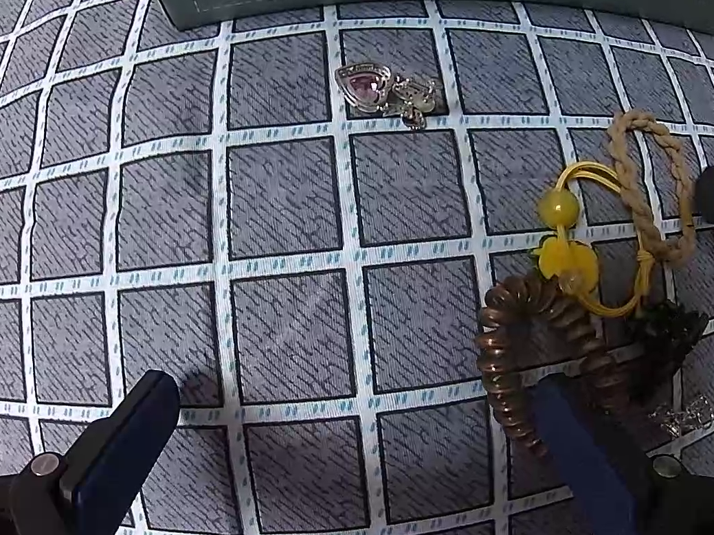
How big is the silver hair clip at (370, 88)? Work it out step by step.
Physical size: about 3.4 cm
Edges: (335, 78), (434, 108)
Size in the image = sqrt((434 - 335)^2 + (108 - 78)^2) = 103 px
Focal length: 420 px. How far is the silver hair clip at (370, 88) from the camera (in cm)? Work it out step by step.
Depth = focal length * physical size / size in the image = 420 * 3.4 / 103 = 13.9 cm
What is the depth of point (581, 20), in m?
0.15
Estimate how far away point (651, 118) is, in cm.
13.7
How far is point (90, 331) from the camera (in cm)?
11.7
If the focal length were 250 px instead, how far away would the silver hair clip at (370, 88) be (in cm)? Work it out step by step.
Depth = focal length * physical size / size in the image = 250 * 3.4 / 103 = 8.3 cm
